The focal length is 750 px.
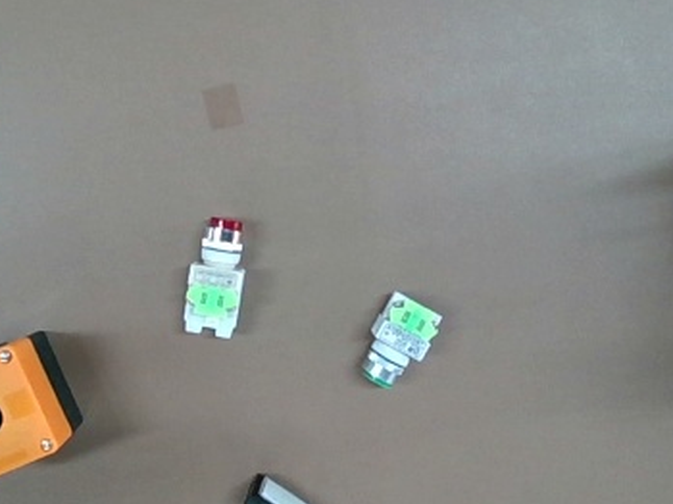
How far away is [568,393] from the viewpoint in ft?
1.832

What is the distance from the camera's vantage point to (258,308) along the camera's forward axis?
0.538m

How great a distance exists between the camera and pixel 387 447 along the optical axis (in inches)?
21.72

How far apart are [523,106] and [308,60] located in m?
0.157

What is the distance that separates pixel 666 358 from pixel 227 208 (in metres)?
0.339

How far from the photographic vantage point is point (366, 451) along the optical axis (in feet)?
1.807

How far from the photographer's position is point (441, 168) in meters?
0.540

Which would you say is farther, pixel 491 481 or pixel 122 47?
pixel 491 481

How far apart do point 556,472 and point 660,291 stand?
0.153 metres

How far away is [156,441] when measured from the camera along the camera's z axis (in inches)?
21.23

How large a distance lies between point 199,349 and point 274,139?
16.1cm

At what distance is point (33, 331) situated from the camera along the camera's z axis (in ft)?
1.729

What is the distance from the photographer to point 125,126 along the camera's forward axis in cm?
52.1

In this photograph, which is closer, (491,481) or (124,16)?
(124,16)

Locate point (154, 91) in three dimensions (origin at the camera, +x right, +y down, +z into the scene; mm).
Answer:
(-129, -114, 521)

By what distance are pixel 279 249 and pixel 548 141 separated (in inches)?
8.17

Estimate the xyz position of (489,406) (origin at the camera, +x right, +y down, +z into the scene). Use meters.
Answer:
(0.111, 0.114, 0.555)

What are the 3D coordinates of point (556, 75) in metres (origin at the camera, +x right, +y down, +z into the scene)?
(0.156, -0.125, 0.541)

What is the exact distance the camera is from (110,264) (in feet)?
1.731

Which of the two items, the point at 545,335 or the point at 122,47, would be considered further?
the point at 545,335

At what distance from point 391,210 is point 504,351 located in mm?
132
